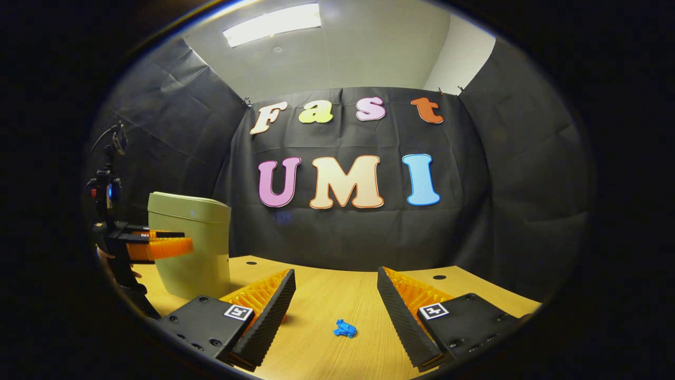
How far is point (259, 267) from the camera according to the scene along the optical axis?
63.5cm

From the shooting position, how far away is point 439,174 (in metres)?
0.70

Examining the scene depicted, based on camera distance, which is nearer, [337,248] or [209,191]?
[337,248]

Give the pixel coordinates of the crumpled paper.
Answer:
[345,329]

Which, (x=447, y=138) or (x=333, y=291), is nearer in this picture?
(x=333, y=291)

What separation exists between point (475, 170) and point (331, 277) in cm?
95.2

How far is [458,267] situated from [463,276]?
14.1 cm

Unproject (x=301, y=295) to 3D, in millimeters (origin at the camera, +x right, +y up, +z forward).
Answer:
(-109, -346, 412)

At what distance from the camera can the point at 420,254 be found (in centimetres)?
63.6

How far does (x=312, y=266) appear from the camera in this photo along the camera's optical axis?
2.477ft

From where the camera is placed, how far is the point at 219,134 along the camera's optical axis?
0.88 m

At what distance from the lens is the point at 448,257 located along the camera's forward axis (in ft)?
1.96

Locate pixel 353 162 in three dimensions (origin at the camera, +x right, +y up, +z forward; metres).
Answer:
(0.082, 0.185, 0.818)

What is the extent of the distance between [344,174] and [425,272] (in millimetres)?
648

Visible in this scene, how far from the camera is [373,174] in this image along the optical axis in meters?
0.77

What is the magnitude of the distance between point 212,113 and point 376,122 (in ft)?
3.65

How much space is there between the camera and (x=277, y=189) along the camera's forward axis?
863 mm

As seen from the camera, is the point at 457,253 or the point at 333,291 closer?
the point at 333,291
